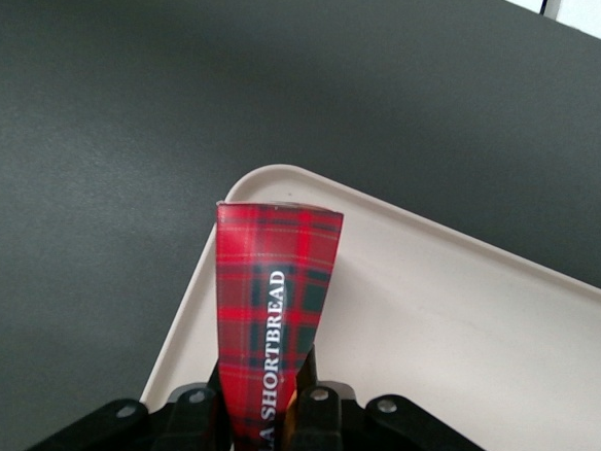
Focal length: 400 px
camera to the spot at pixel <206, 195> distance pls
Answer in a sentence.
=> The camera is 9.4in from the spot at pixel <206, 195>.
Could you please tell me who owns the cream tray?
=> I'm afraid the photo doesn't show who owns the tray.
What depth does the camera see the spot at pixel <596, 345> at? Tell me briefly.
=> Somewhere near 9.8in.
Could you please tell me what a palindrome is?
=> A palindrome is a word or phrase that reads the same forwards and backwards, such as "level".
From the viewpoint of this shot, is the tray at <456, 331> under 4in away?
=> No
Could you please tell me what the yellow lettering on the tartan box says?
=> The lettering is actually white; it includes "SHORTBREAD".
Need depth of the spot at pixel <306, 173> from the camera. Answer in a sentence.
=> The camera is 9.4in from the spot at pixel <306, 173>.
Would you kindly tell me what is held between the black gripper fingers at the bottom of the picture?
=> It is a red tartan-patterned shortbread box.
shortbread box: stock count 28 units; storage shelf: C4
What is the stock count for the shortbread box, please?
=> 28 units
